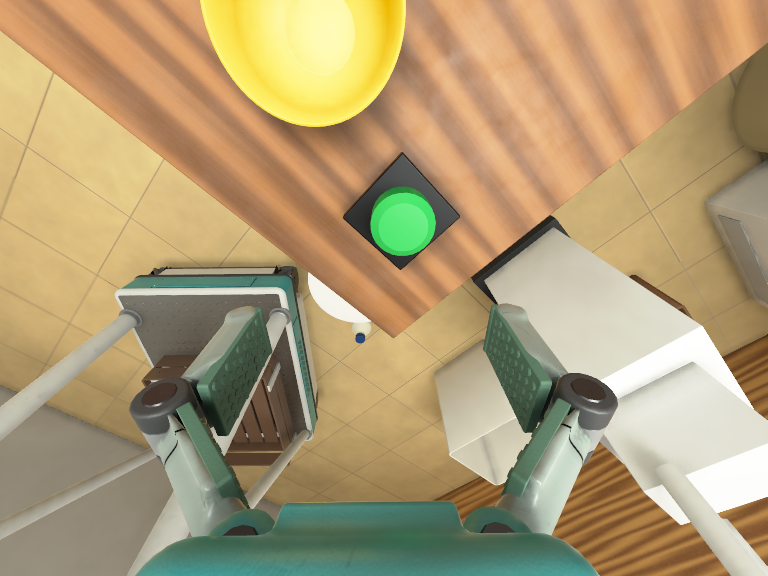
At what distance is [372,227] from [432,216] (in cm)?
5.9

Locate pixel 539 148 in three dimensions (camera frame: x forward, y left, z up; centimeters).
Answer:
(30.5, -15.5, 13.9)

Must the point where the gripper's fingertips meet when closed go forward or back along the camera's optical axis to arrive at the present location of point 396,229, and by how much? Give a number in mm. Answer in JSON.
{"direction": "forward", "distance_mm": 159}

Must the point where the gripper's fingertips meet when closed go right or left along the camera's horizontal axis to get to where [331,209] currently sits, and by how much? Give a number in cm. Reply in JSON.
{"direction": "left", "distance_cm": 5.5}

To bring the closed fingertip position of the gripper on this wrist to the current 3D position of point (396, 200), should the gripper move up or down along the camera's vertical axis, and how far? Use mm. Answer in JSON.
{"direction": "up", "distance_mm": 99}

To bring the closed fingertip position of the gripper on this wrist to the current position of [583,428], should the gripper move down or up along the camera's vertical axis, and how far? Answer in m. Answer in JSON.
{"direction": "down", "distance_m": 0.022}

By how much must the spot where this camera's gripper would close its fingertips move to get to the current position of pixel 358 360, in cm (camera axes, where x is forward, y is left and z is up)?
(134.7, 12.1, -33.5)

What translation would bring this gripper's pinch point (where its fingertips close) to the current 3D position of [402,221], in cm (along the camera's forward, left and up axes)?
(15.5, -2.1, 8.1)

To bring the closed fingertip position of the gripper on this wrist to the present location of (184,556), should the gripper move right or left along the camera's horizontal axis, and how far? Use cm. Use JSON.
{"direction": "left", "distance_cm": 2.6}

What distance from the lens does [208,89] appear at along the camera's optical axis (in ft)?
0.918

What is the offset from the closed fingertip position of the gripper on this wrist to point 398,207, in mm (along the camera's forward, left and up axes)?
(148, -16, 92)

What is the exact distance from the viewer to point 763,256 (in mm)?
1055

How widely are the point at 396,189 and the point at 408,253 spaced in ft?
0.210

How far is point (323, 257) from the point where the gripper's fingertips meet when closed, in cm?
24.4

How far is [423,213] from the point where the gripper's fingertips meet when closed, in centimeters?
17.9

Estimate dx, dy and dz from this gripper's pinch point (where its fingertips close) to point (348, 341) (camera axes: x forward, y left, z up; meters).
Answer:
(1.289, 0.163, -0.232)

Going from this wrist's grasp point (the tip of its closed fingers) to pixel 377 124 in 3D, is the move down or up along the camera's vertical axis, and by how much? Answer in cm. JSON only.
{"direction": "up", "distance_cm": 17.5}

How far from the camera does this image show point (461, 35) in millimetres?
261

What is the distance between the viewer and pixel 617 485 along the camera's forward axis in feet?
4.789

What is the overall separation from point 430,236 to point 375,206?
6.2 cm
